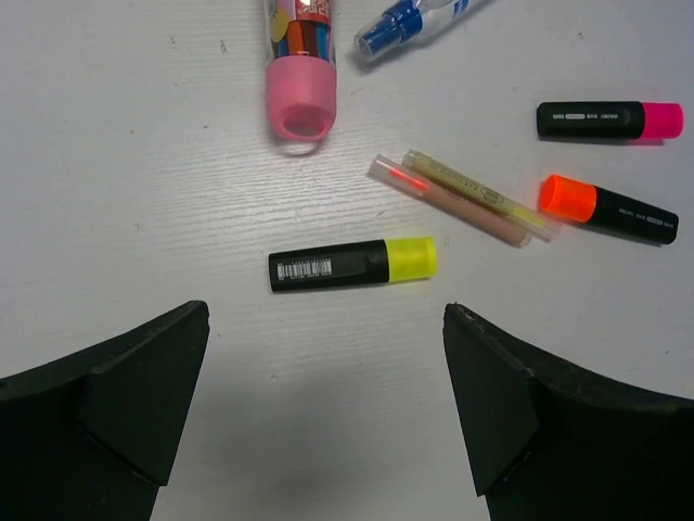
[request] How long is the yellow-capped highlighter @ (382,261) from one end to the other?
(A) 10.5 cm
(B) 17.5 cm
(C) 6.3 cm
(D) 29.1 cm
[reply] A
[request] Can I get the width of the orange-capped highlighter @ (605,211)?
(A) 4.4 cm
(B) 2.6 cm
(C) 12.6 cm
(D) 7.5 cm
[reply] B
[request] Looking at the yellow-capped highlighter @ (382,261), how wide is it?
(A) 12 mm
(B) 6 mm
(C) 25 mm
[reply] C
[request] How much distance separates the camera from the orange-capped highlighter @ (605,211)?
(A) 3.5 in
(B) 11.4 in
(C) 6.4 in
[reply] B
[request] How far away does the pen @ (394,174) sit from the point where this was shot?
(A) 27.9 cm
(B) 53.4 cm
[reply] A
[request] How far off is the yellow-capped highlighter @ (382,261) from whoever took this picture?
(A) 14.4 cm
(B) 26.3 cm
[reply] B
